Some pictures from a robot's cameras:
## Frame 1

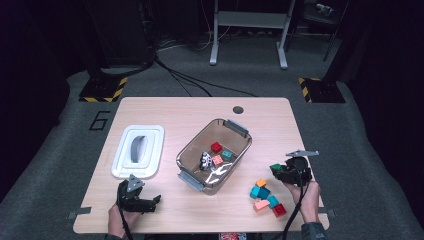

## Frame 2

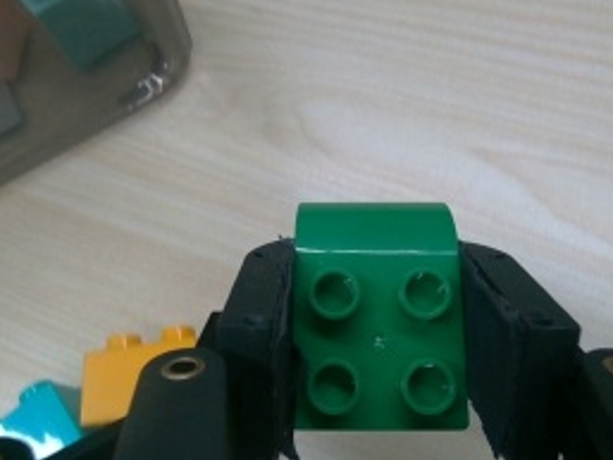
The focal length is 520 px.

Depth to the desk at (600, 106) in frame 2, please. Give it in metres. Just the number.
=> 0.18
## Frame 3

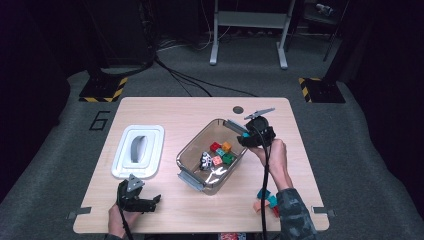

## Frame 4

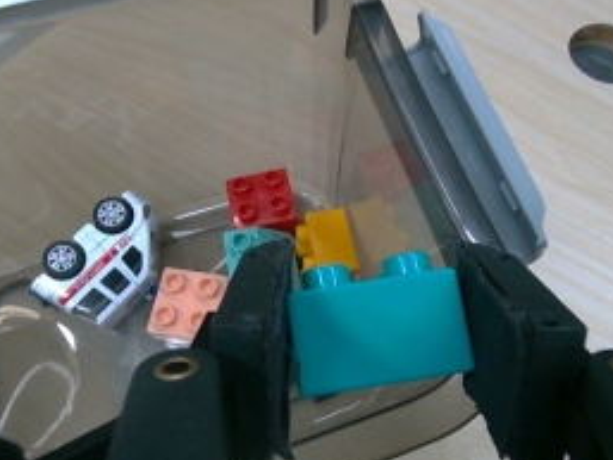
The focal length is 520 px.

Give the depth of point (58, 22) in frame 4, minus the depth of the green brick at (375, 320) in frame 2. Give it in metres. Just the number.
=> 0.09
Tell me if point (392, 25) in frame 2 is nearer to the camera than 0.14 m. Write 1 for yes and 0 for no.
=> 0
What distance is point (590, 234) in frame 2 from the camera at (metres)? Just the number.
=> 0.16
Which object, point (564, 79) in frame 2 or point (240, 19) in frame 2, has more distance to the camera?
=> point (240, 19) in frame 2
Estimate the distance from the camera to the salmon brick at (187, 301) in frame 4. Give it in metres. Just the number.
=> 0.24
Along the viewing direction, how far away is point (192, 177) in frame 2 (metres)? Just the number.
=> 0.20
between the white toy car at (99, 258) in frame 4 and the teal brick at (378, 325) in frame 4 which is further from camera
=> white toy car
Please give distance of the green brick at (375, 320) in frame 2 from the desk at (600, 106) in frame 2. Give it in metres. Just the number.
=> 0.14
